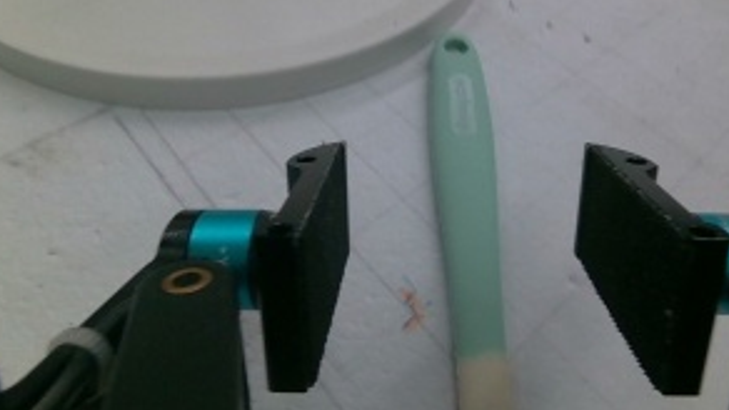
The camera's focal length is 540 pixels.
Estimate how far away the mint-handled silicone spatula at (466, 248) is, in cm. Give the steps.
Real size ≈ 1.5 cm
Endpoints: (444, 250), (501, 245)
Size in pixels = sqrt((501 - 444)^2 + (250 - 245)^2) = 57 px
Distance = focal length * real size / size in pixels = 540 * 1.5 / 57 = 14.2 cm
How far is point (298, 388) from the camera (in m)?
0.076
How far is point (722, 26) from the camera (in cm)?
20.4
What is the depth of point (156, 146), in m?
0.147
